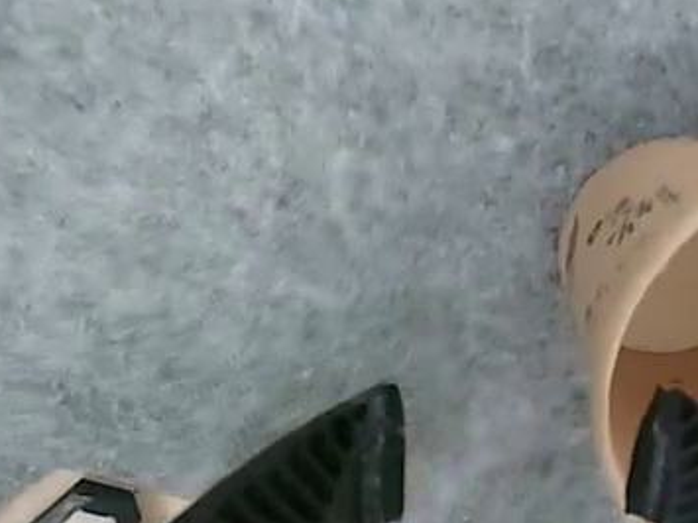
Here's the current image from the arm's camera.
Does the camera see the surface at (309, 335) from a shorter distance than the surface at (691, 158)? no
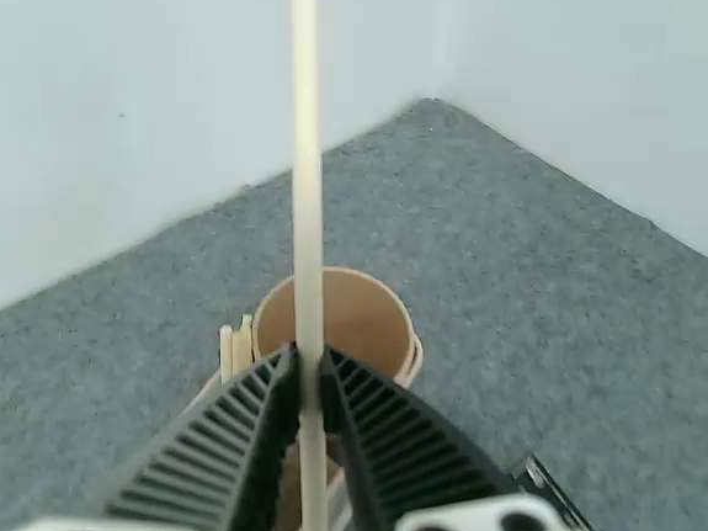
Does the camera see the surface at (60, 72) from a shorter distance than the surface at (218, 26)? yes
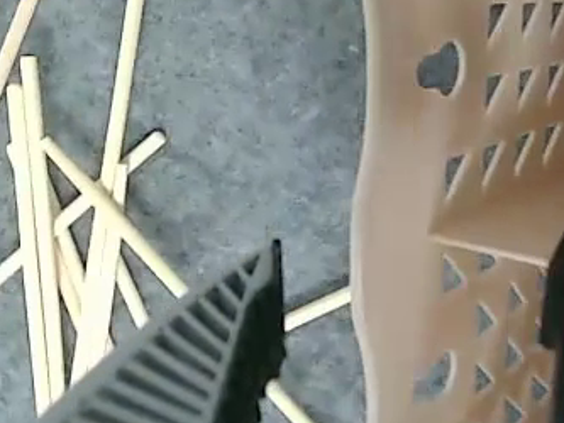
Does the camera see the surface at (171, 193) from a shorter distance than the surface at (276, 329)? no
